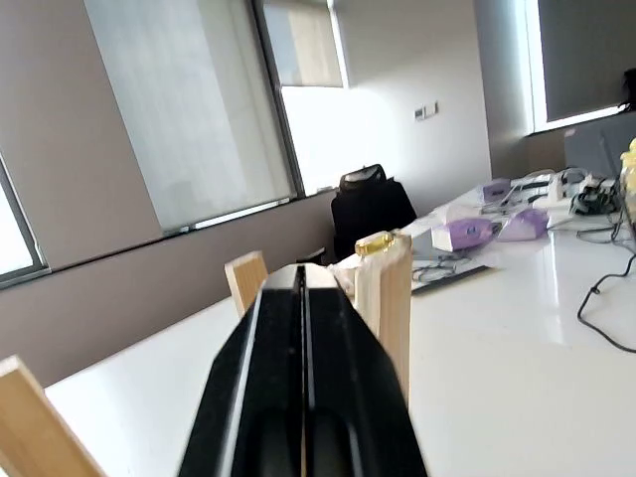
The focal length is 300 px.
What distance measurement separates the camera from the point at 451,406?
0.347 metres

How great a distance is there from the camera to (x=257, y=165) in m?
1.924

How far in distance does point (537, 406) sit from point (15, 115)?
1735mm

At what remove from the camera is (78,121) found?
1259 mm

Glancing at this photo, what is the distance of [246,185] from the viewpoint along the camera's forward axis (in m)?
1.876

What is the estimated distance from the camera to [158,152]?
1.544m

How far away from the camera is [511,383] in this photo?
1.169 feet

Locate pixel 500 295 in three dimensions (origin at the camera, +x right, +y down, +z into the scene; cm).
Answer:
(34.9, 7.4, 55.6)

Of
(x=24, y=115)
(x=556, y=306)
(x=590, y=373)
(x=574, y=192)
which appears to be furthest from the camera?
(x=24, y=115)

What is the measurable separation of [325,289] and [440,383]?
1.247 feet

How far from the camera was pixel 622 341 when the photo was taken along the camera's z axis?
1.205 feet

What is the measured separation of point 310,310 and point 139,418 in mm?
551

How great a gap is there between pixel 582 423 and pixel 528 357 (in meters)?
0.110

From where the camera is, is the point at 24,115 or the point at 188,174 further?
the point at 188,174

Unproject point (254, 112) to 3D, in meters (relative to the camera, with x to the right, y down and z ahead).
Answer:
(-0.351, -0.904, 1.917)

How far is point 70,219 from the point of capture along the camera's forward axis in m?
1.239

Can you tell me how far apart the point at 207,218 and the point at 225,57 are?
96.9cm

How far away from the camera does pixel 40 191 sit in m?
1.181

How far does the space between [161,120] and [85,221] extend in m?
0.640

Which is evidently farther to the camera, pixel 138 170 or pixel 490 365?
pixel 138 170

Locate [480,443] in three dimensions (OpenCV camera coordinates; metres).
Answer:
(0.167, 0.185, 0.297)

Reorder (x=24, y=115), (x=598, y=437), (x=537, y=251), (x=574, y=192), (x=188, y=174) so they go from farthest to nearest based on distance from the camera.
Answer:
(x=188, y=174) → (x=24, y=115) → (x=574, y=192) → (x=537, y=251) → (x=598, y=437)

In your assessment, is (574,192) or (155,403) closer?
(155,403)
